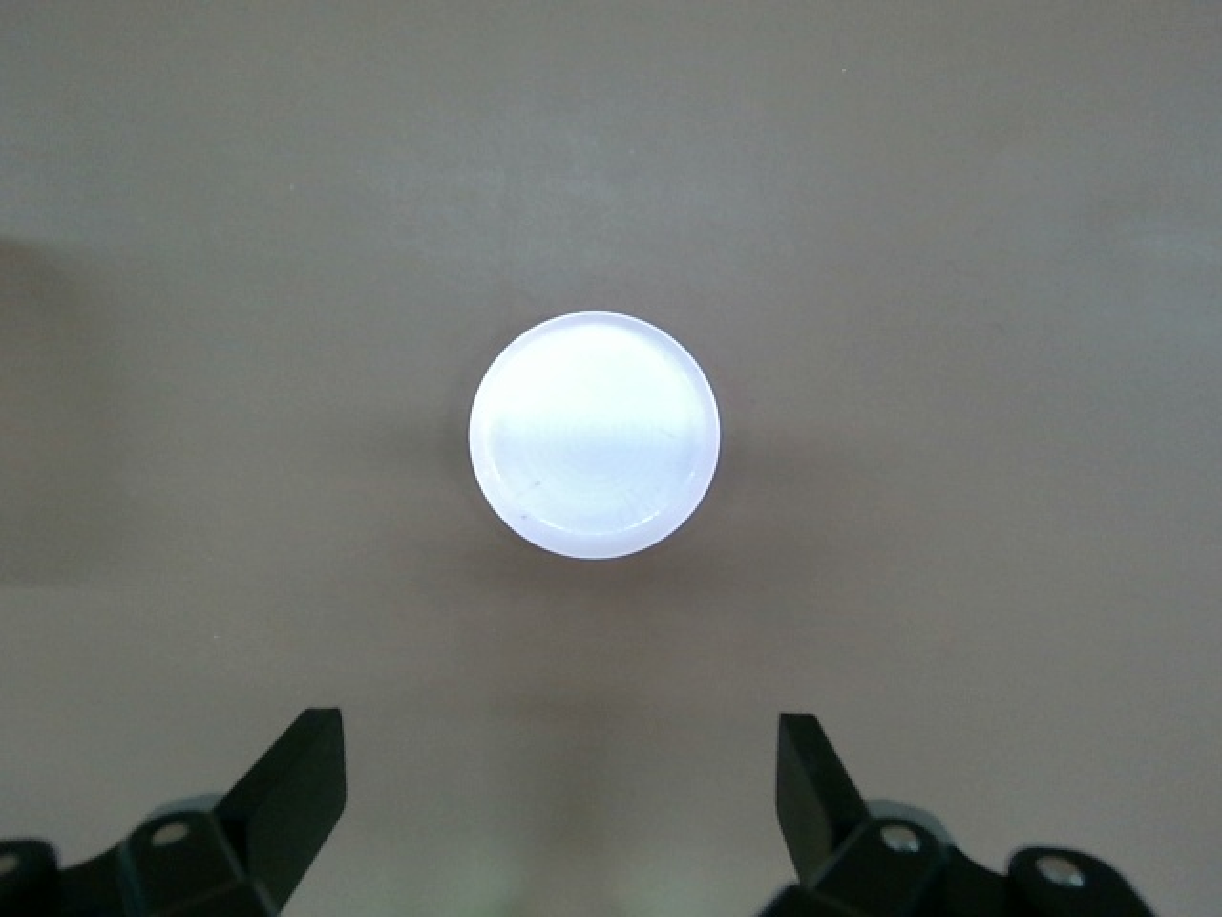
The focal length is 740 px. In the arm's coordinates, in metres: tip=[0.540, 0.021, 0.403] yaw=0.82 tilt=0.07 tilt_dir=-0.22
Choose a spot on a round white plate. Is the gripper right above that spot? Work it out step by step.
Round white plate: pixel (592, 434)
Where the gripper would land: (577, 447)
Gap right in the image ≈ 0.011 m
Gap up in the image ≈ 0.010 m
Image right, in the arm's axes = (cos(yaw), sin(yaw)) = (cos(0.82), sin(0.82)) = (0.682, 0.731)
Image up, in the arm's axes = (-sin(yaw), cos(yaw)) = (-0.731, 0.682)
Move = gap right · image right + gap up · image up = 0.011 · (0.682, 0.731) + 0.010 · (-0.731, 0.682) = (0.000, 0.015) m
Goal = tip + move = (0.540, 0.021) + (0.000, 0.015) = (0.540, 0.036) m
Distance to move = √(0.000² + 0.015²) = 0.015 m
Lined up (within 0.02 m)? 0.015 < 0.02, so yes
